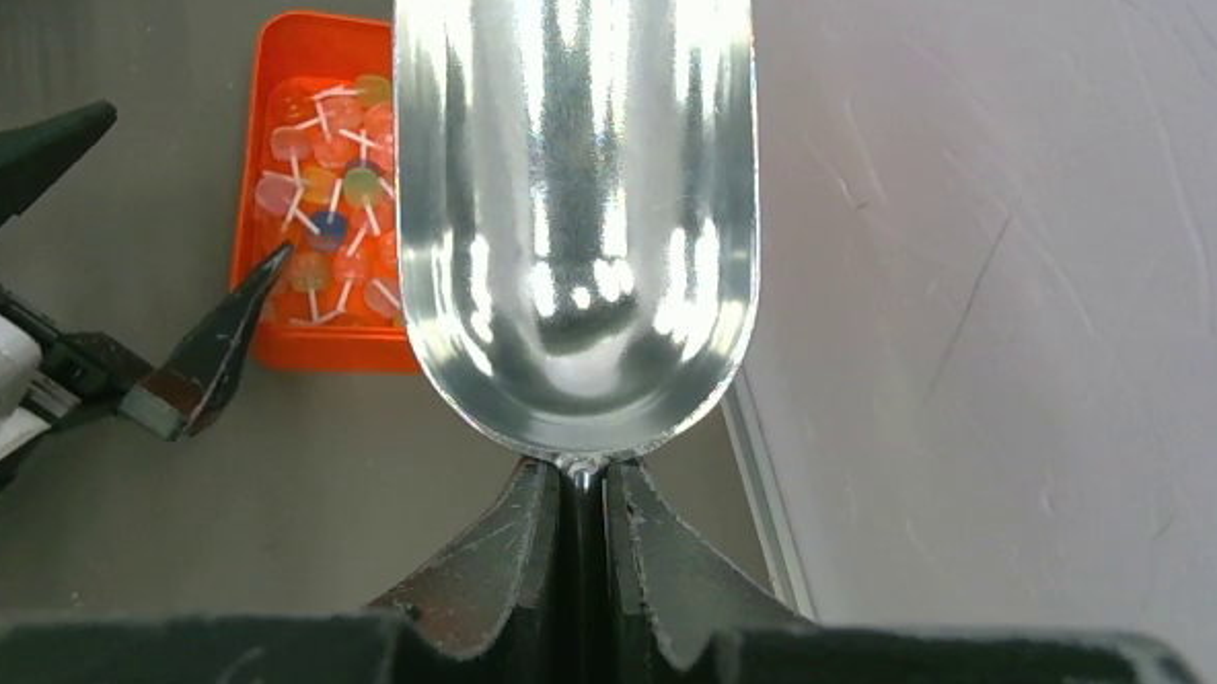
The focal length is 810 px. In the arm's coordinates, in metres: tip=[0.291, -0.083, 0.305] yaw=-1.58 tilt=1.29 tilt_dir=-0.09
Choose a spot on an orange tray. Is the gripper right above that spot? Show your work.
Orange tray: at (319, 50)
Going straight down, the gripper lands at: (590, 458)
Error right in the image ≈ -0.099 m
Error up in the image ≈ 0.298 m
Image right, in the arm's axes = (cos(yaw), sin(yaw)) = (cos(-1.58), sin(-1.58)) = (-0.009, -1.000)
Image up, in the arm's axes = (-sin(yaw), cos(yaw)) = (1.000, -0.009)
Move = error right × image right + error up × image up = -0.099 × (-0.009, -1.000) + 0.298 × (1.000, -0.009) = (0.299, 0.096) m
Target = tip + move = (0.291, -0.083) + (0.299, 0.096) = (0.590, 0.013) m
Distance to move = √(0.299² + 0.096²) = 0.314 m
Lined up (within 0.02 m)? 0.314 ≥ 0.02, so no
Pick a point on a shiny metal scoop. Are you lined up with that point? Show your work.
Shiny metal scoop: at (576, 85)
Going straight down, the gripper lands at: (590, 458)
Error right in the image ≈ -0.015 m
Error up in the image ≈ 0.045 m
Image right, in the arm's axes = (cos(yaw), sin(yaw)) = (cos(-1.58), sin(-1.58)) = (-0.009, -1.000)
Image up, in the arm's axes = (-sin(yaw), cos(yaw)) = (1.000, -0.009)
Move = error right × image right + error up × image up = -0.015 × (-0.009, -1.000) + 0.045 × (1.000, -0.009) = (0.045, 0.015) m
Target = tip + move = (0.291, -0.083) + (0.045, 0.015) = (0.336, -0.068) m
Distance to move = √(0.045² + 0.015²) = 0.047 m
Lined up (within 0.02 m)? 0.047 ≥ 0.02, so no
